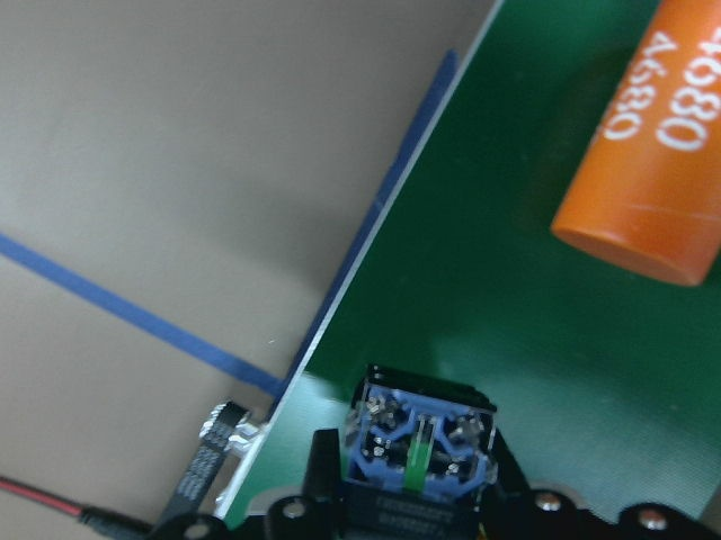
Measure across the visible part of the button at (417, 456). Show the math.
Real size ≈ 1.8 cm
Endpoints: (411, 490), (425, 423)
Size in the image = √((425 - 411)² + (490 - 423)²) = 68 px
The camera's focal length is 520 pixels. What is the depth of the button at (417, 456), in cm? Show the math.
Depth = focal length · real size / size in the image = 520 · 1.8 / 68 = 13.8 cm
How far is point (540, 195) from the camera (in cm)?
18.2
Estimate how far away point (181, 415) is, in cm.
27.1
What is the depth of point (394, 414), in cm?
14.0
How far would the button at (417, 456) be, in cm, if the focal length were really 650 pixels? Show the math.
Depth = focal length · real size / size in the image = 650 · 1.8 / 68 = 17.2 cm
